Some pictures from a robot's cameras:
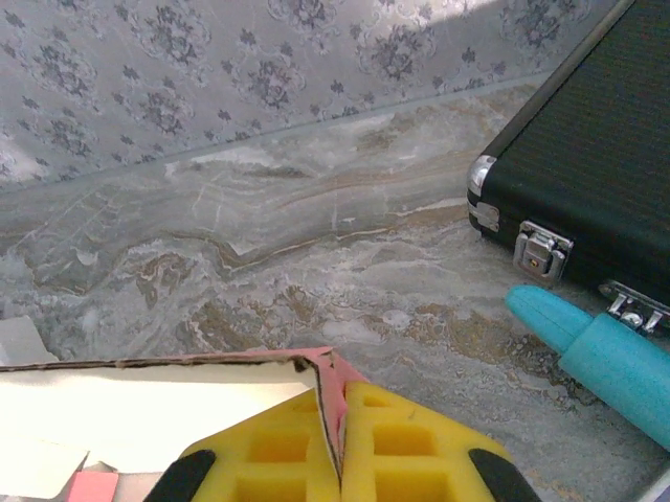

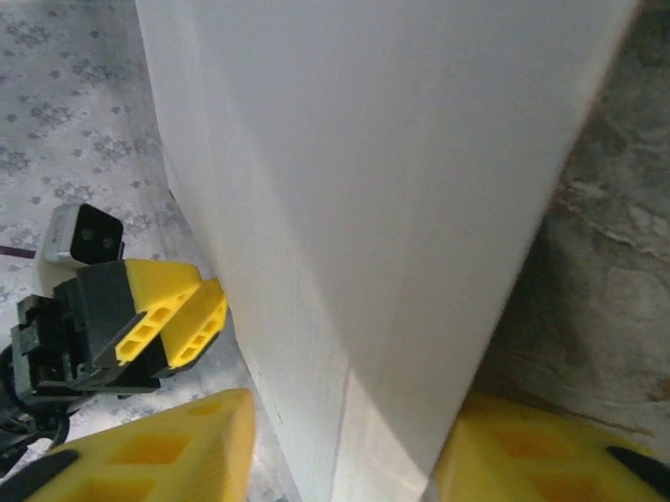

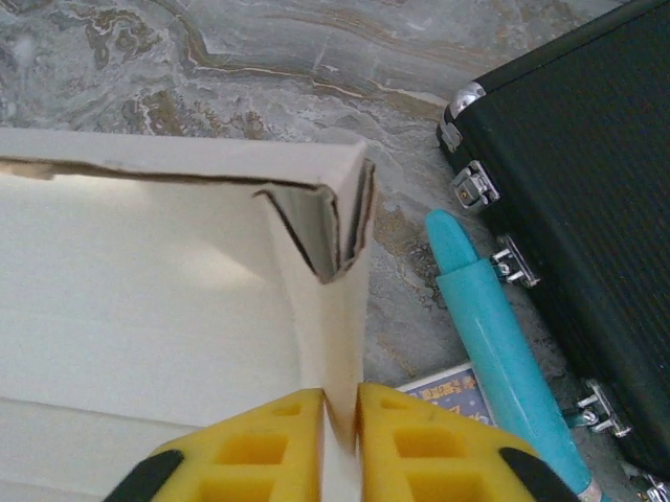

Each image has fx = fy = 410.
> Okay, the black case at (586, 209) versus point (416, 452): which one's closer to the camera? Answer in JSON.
{"estimate": "point (416, 452)"}
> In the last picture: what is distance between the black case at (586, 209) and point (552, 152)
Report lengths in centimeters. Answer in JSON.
{"estimate_cm": 3.5}
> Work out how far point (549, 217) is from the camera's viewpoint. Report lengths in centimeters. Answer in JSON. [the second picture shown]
{"estimate_cm": 6.9}
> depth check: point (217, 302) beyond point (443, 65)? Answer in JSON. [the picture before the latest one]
{"estimate": true}
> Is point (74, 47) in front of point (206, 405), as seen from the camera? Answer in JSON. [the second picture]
{"estimate": false}
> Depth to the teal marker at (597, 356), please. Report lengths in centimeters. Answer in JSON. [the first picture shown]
{"estimate_cm": 17.2}
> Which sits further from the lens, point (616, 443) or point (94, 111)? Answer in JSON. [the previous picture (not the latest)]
{"estimate": "point (94, 111)"}
